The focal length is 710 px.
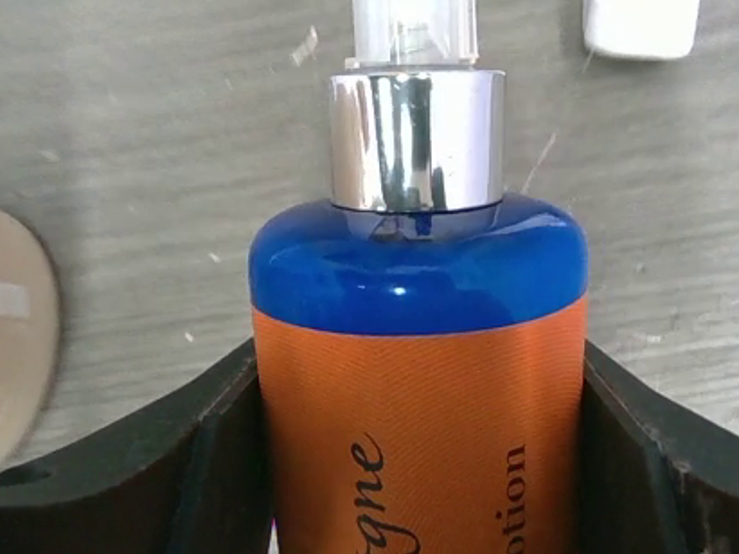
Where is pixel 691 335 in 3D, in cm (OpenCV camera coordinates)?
(9.2, 1.7, 19.4)

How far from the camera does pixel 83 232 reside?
0.228 m

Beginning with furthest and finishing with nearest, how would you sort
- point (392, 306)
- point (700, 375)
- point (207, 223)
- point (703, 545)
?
point (207, 223)
point (700, 375)
point (392, 306)
point (703, 545)

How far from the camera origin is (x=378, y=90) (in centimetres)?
9.7

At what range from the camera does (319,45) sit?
0.728 feet

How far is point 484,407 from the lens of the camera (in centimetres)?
9.6

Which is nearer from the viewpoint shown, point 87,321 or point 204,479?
point 204,479

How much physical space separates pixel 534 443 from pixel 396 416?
0.021 meters

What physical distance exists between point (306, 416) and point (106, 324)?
140 mm

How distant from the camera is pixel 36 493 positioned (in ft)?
0.225

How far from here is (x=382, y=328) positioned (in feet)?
0.305

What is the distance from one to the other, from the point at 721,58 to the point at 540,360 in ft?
0.499

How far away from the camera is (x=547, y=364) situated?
99 mm

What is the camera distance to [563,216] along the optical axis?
10.8cm

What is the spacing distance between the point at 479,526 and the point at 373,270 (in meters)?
0.040

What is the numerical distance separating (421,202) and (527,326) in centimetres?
2.3

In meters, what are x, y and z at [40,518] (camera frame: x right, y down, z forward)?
(-0.026, 0.020, 0.060)

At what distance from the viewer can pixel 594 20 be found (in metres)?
0.188

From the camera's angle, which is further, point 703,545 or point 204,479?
point 204,479

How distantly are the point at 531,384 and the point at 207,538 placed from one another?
0.048 m

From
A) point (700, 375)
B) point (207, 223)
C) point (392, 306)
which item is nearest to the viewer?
point (392, 306)

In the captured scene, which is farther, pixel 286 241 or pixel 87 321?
pixel 87 321

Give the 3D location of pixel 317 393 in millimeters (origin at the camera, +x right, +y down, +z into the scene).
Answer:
(-7, 16, 100)
